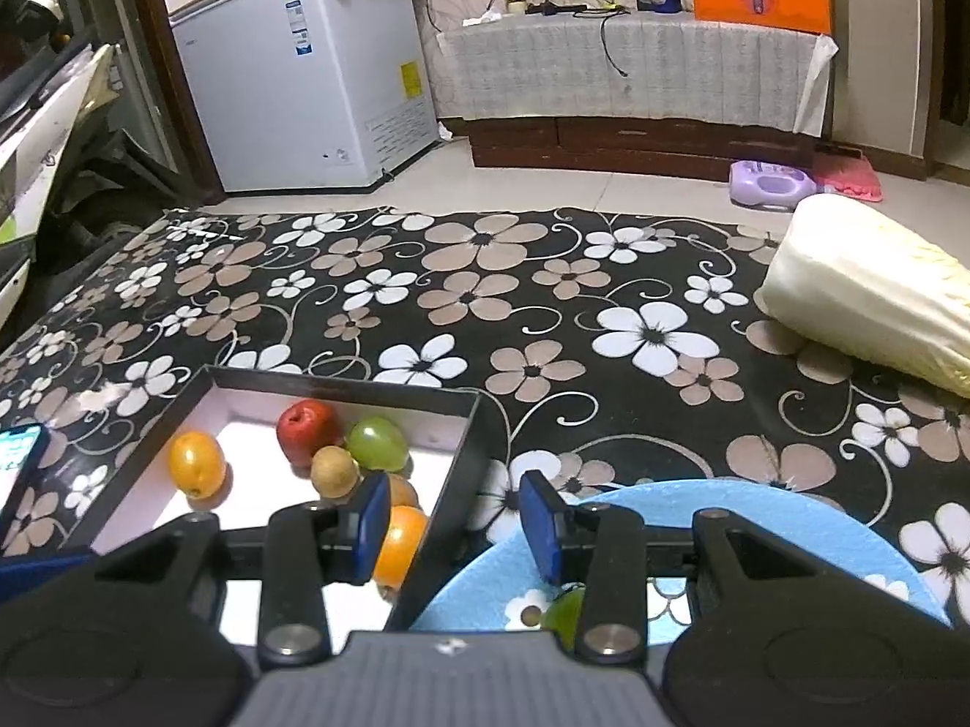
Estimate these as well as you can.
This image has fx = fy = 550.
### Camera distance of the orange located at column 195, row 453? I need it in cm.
26.4

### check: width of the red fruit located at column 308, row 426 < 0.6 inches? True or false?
False

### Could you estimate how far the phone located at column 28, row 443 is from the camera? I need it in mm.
328

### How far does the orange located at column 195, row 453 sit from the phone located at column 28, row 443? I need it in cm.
20.9

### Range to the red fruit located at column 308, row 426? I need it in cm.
26.3

